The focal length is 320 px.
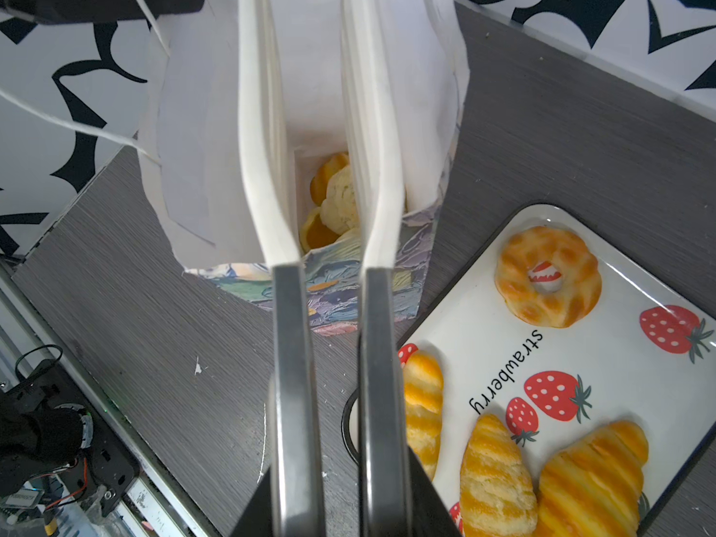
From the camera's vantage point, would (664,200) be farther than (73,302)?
No

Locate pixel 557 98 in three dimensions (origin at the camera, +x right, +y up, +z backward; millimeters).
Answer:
(254, 203, -425)

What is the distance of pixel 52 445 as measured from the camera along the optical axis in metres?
0.332

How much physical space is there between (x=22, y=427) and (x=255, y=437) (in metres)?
0.219

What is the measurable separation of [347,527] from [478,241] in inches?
12.97

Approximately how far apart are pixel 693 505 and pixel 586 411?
0.111 metres

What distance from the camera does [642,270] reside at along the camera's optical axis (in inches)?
14.30

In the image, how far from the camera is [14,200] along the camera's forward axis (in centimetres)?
46.7

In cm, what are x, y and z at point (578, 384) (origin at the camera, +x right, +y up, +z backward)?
(23.0, -11.4, -34.3)

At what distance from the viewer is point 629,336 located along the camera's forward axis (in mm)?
349

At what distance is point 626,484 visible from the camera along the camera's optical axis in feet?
0.930

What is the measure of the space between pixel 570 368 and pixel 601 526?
0.129 m

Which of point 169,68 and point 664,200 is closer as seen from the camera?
point 169,68

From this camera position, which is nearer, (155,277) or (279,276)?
(279,276)

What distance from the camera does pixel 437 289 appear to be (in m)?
0.385

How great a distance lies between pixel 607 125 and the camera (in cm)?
41.1

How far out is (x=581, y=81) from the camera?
426 mm

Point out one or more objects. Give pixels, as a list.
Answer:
- bag (343, 202)
